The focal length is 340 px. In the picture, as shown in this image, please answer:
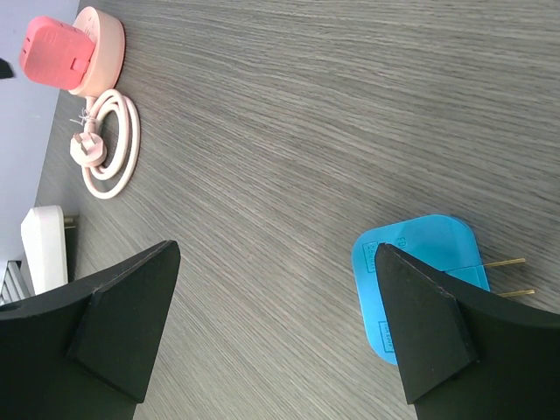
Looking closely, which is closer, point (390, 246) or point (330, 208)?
point (390, 246)

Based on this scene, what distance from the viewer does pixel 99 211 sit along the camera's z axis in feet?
1.319

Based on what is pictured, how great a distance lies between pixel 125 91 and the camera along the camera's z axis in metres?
0.378

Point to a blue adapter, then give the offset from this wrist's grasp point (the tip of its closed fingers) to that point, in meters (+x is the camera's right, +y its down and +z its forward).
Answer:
[439,240], offset (0.072, -0.005, 0.000)

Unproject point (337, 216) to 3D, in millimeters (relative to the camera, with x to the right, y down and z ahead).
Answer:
(33, 4, 201)

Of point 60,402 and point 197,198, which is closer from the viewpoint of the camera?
point 60,402

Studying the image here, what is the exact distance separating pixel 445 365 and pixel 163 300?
0.099 m

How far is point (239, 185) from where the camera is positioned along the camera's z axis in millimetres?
255

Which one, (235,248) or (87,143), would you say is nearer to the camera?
(235,248)

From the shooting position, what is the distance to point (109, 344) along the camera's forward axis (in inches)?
3.59

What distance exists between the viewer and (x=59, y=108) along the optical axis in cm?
51.2

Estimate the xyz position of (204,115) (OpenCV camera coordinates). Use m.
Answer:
(-0.064, -0.078, 0.286)

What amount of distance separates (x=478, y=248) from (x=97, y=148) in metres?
0.383

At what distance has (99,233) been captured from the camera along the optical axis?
39.9 centimetres

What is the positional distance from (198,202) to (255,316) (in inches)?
4.16

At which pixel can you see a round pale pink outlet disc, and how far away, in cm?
[100, 43], 36.0 cm

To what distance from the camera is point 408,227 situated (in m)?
0.158

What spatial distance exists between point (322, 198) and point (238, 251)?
0.263 feet

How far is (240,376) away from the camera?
0.796ft
